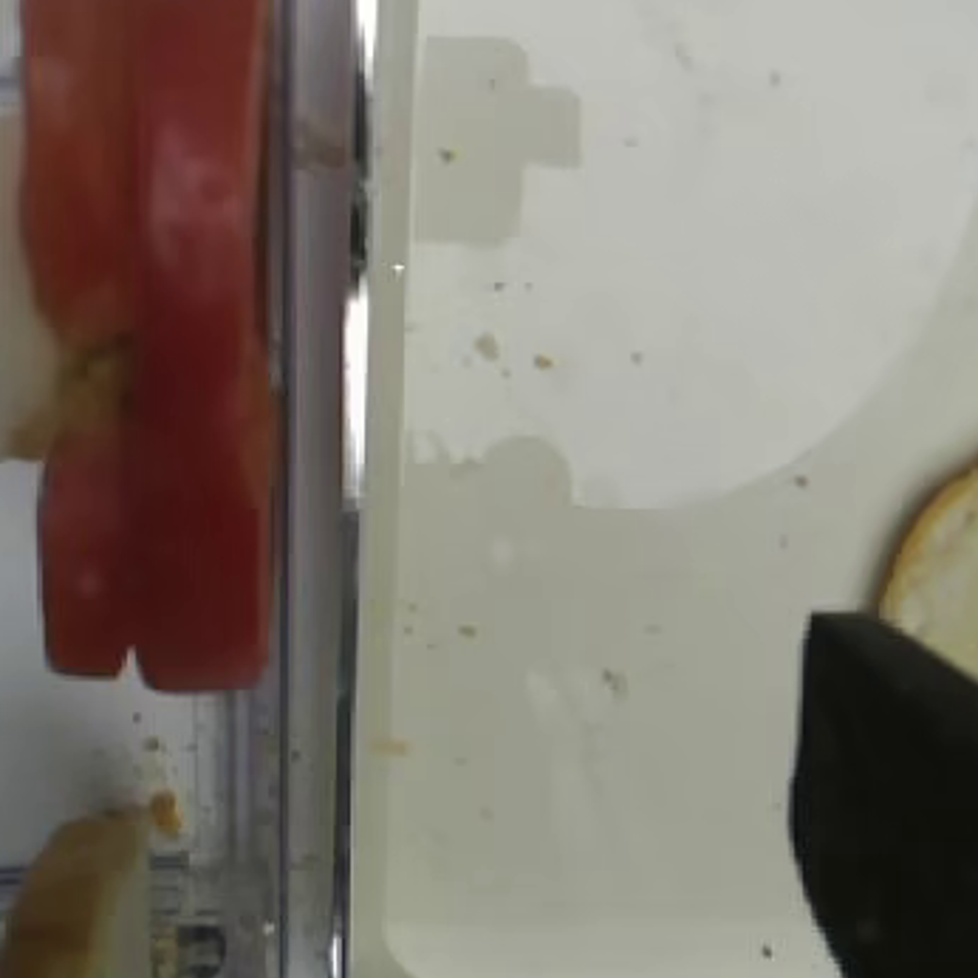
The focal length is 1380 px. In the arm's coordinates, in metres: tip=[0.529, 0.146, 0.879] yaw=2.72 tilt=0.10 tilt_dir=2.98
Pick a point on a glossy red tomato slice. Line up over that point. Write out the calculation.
Glossy red tomato slice: at (86, 578)
Going straight down, the gripper lands at: (301, 366)
Offset right in the picture ≈ -0.028 m
Offset up in the picture ≈ -0.006 m
Picture right, in the arm's axes = (cos(yaw), sin(yaw)) = (cos(2.72), sin(2.72)) = (-0.912, 0.409)
Picture up, in the arm's axes = (-sin(yaw), cos(yaw)) = (-0.409, -0.912)
Move = offset right * picture right + offset up * picture up = -0.028 * (-0.912, 0.409) + (-0.006) * (-0.409, -0.912) = (0.028, -0.006) m
Target = tip + move = (0.529, 0.146) + (0.028, -0.006) = (0.557, 0.140) m
Length of the move = sqrt(0.028^2 + (-0.006)^2) = 0.029 m
Lined up already (within 0.02 m)? 0.029 >= 0.02, so no
